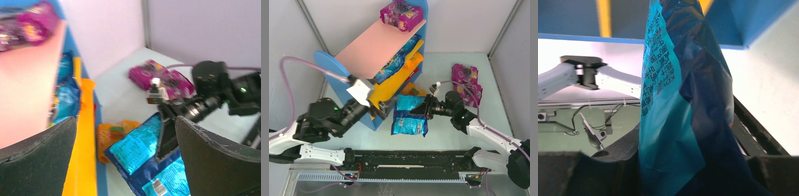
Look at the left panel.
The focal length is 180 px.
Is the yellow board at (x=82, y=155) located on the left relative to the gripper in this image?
Yes.
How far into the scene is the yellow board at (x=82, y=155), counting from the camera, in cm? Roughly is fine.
48 centimetres.
